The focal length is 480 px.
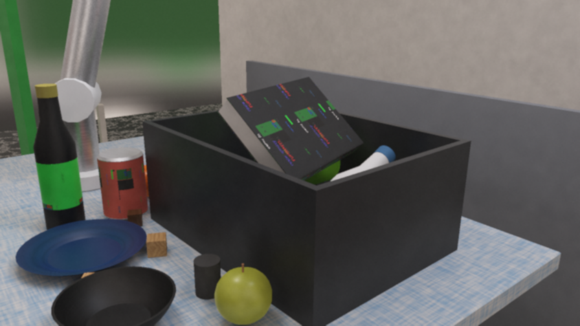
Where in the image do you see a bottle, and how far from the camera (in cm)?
(56, 162), 73.5 cm

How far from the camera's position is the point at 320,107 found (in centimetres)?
76.9

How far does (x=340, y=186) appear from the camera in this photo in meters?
0.508

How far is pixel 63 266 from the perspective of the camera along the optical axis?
66.1 centimetres

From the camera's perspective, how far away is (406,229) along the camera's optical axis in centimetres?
61.4

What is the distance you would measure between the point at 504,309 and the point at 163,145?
0.735 metres

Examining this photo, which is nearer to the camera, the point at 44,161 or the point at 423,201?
the point at 423,201

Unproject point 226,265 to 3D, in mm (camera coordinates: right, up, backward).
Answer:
(-87, -139, -655)

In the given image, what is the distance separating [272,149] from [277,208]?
11.5 centimetres

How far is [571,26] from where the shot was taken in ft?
8.153

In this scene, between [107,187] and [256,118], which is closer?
[256,118]

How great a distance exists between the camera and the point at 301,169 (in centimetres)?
64.4

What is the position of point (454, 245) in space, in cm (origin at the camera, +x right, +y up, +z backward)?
(24.3, -12.2, -71.4)

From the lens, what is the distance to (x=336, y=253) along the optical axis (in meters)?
0.530

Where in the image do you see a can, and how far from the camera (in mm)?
(122, 182), 791 mm

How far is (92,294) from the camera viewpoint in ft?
1.879

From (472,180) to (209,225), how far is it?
0.564 metres

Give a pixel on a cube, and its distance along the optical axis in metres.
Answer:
(156, 244), 0.690 metres

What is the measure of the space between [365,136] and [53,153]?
490 millimetres

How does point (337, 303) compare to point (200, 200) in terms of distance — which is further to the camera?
point (200, 200)
